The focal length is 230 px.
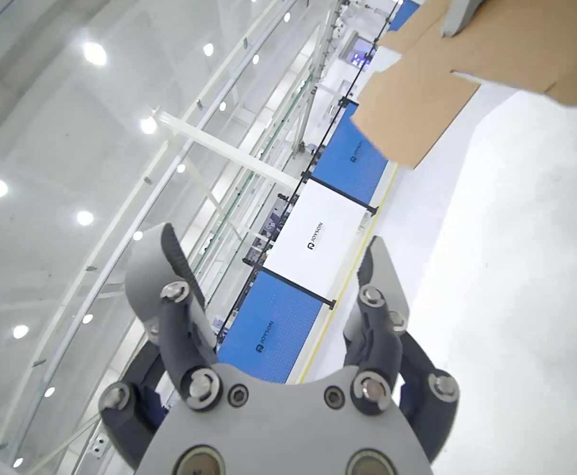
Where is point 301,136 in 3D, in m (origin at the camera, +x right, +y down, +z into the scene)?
(0.319, -2.538, 5.716)

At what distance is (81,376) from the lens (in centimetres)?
434.6

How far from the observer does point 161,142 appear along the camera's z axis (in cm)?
404.6

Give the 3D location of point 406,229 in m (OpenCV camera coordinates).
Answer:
(1.089, -0.075, 2.109)

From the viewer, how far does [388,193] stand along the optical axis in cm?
301.2

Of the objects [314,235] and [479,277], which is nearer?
[479,277]

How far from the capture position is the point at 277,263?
9.476 ft

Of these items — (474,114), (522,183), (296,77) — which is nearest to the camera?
(522,183)

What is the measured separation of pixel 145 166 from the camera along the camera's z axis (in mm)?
4009

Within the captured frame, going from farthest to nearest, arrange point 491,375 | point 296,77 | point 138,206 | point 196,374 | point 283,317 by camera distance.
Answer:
point 296,77, point 138,206, point 283,317, point 491,375, point 196,374

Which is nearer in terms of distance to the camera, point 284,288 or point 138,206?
point 284,288

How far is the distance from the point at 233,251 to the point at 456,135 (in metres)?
5.19

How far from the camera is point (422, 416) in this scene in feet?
0.22

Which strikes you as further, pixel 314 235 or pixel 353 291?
pixel 314 235

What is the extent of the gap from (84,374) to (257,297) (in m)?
4.79

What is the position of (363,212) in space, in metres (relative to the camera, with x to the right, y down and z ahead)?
(1.020, -0.342, 3.116)

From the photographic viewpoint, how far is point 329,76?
18.304ft

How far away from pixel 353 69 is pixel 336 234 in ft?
15.17

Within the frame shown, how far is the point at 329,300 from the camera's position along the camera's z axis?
2.86 metres

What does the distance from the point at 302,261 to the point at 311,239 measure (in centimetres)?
31.2

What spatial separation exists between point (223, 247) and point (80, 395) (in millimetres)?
4452

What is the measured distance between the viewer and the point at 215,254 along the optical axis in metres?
6.01

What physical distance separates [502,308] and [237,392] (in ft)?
1.32
